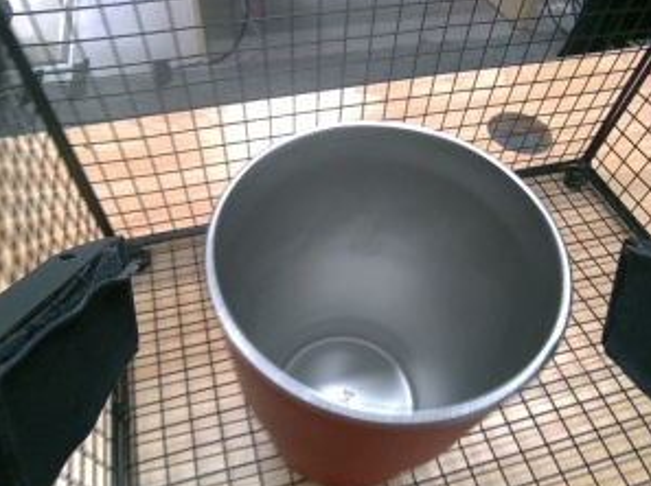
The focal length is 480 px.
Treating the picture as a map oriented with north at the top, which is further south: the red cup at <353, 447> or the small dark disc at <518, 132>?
the red cup
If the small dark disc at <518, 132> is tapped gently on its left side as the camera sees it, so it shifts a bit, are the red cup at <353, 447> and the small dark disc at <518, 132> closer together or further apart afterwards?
further apart
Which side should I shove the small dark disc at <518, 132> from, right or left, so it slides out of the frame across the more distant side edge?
right
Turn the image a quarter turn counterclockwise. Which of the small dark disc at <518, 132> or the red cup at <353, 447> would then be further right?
the red cup
